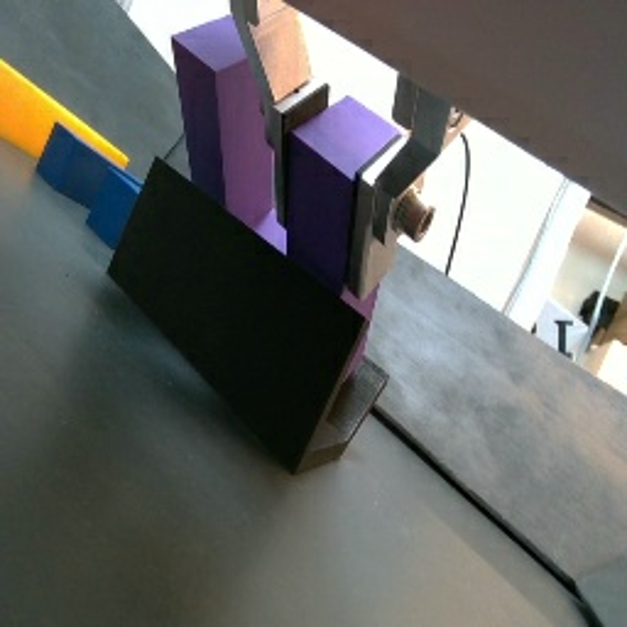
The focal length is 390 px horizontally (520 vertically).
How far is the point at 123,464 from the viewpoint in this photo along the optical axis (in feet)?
0.270

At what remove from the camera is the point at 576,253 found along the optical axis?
191.72 inches

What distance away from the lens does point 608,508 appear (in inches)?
12.77

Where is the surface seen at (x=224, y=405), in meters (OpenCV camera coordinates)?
(-0.032, 0.026, 0.148)

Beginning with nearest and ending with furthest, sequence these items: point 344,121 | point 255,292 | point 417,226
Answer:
point 417,226, point 344,121, point 255,292

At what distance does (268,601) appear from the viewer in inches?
3.03

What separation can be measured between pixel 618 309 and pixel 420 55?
5471 mm

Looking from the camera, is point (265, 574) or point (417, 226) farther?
point (417, 226)

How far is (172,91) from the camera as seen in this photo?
60.0cm

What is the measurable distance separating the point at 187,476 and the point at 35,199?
7.08 inches

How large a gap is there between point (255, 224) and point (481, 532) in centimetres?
21.1

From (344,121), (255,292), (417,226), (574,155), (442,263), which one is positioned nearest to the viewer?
(574,155)

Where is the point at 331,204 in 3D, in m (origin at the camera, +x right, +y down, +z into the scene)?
(0.008, -0.027, 0.125)

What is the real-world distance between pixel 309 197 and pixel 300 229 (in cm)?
1.4

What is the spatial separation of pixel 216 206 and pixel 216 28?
5.5 centimetres

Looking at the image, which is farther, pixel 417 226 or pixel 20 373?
pixel 417 226

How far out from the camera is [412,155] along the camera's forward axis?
0.110m

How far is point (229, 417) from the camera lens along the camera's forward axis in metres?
0.142

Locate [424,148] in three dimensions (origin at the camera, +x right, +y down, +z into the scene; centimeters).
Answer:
(3.3, -3.6, 10.8)

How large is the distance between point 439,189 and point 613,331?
187.63 inches

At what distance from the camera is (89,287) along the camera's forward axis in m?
0.153

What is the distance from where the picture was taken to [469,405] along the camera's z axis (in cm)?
37.0

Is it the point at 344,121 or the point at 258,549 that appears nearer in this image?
the point at 258,549
